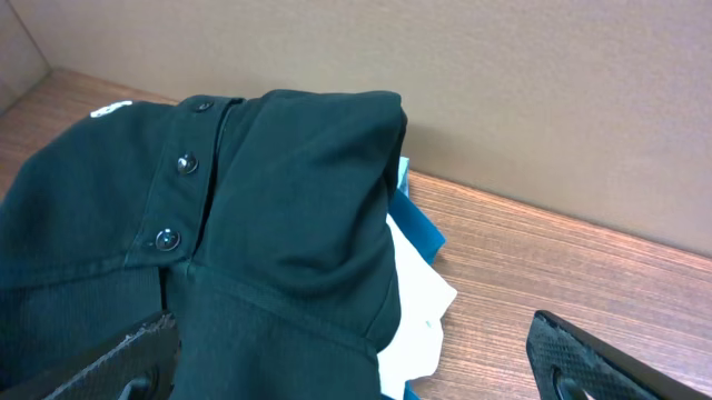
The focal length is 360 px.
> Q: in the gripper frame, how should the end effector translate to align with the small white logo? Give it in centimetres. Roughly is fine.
14 centimetres to the left / 3 centimetres up
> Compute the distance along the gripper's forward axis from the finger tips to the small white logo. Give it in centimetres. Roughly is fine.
~14 centimetres
